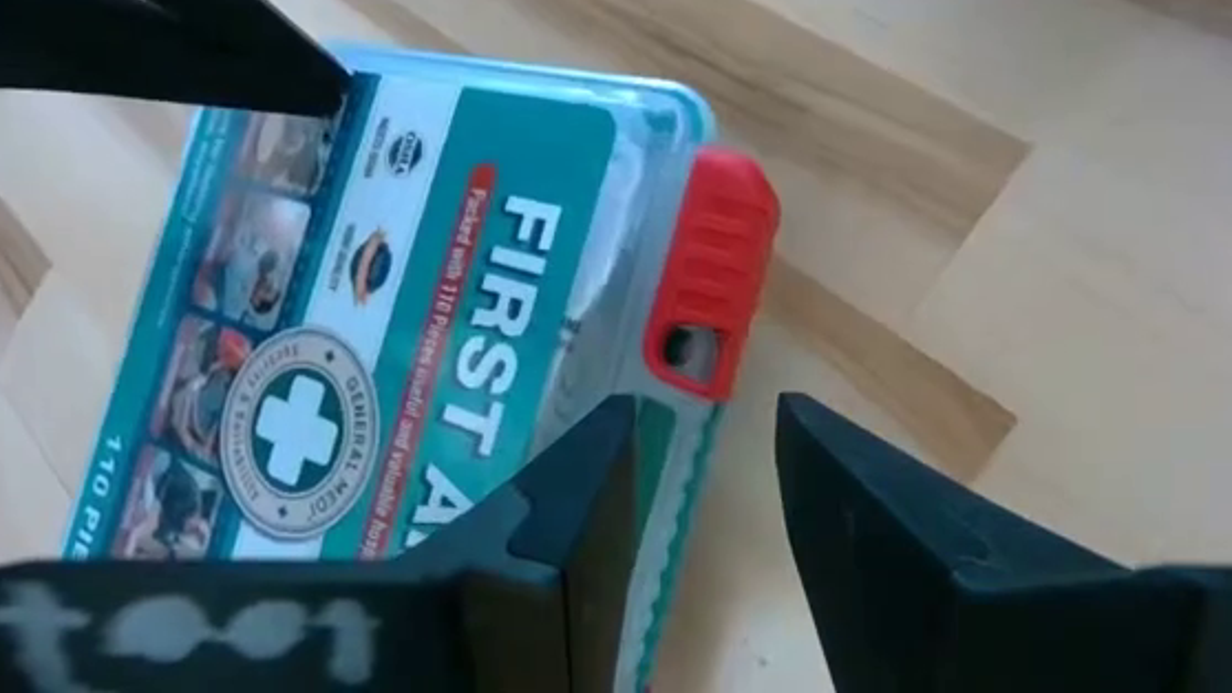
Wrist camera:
> real length of the red latch at (712,261)?
3.8 cm
> Ignore everything else; how wide is the red latch at (712,261)?
1.6 cm
> I'd like the distance from the camera to the red latch at (712,261).
11.1 cm
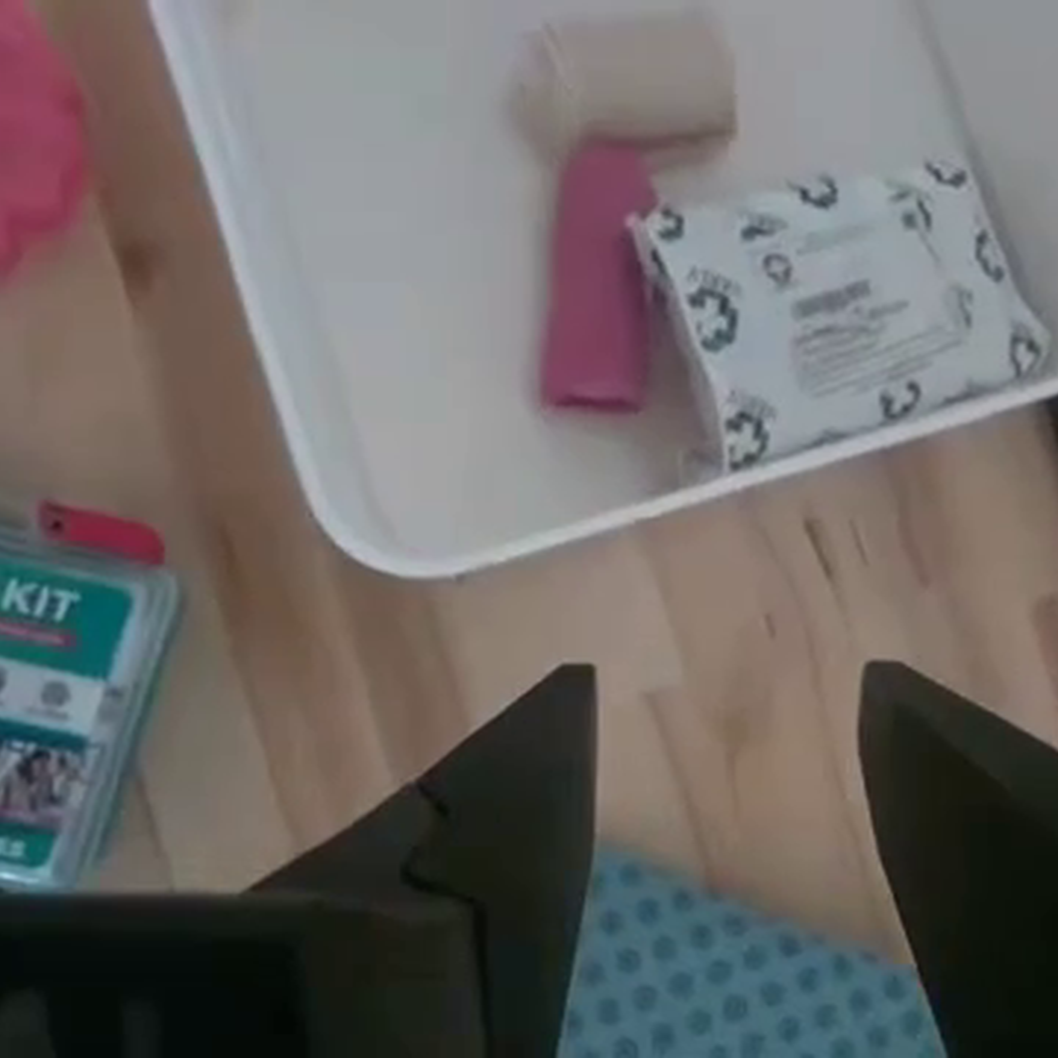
> Ignore everything else; how wide is the white black-patterned pouch at (841,295)?
11.2 cm
> I'd like the distance from the camera to the white black-patterned pouch at (841,295).
39.4 cm
